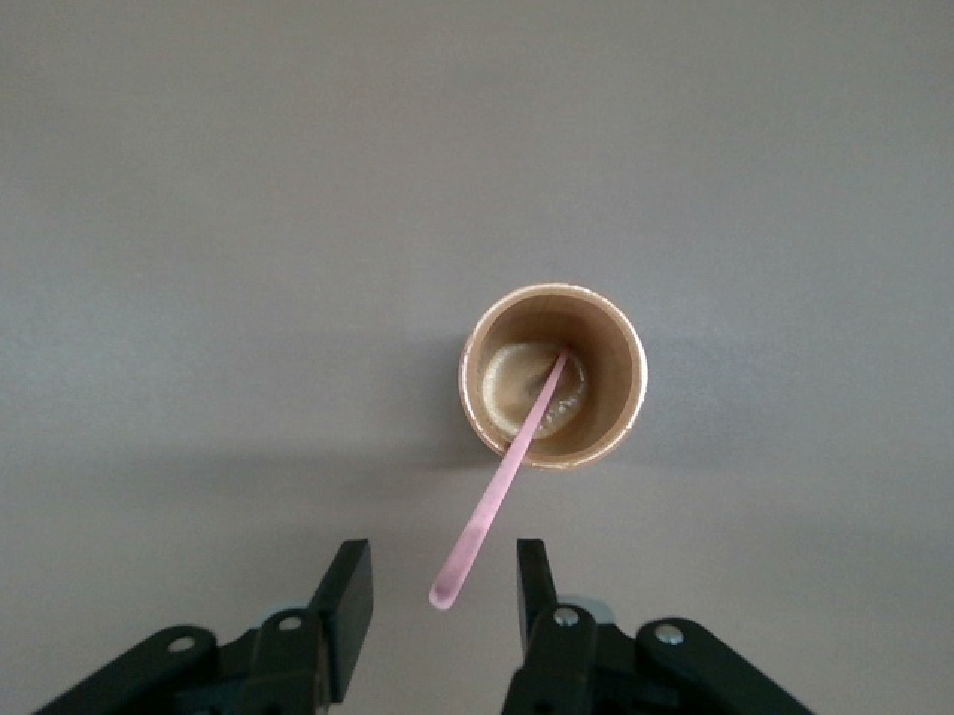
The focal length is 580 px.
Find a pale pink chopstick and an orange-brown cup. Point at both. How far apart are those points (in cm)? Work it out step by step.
Pale pink chopstick: pixel (455, 569), depth: about 17.3 cm
Orange-brown cup: pixel (515, 343), depth: about 34.7 cm
Difference across the image: about 7.8 cm
Depth difference = 34.7 - 17.3 = 17.4 cm
Total distance = sqrt(difference across the image^2 + depth difference^2) = sqrt(7.8^2 + 17.4^2) = 19.1 cm
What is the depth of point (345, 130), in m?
0.382
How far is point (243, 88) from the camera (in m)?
0.387
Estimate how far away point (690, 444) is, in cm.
35.8
